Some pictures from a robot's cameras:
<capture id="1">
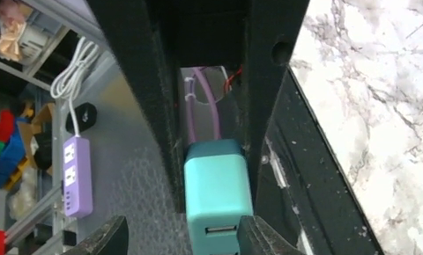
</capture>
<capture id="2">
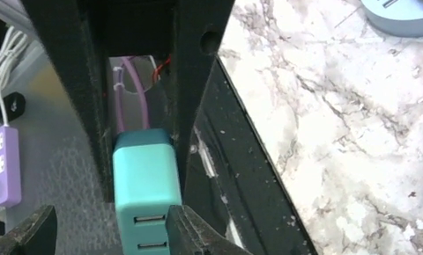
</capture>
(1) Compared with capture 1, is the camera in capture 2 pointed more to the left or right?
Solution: right
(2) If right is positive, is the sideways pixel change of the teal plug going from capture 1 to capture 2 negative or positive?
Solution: negative
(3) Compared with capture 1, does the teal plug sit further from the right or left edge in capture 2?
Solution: right
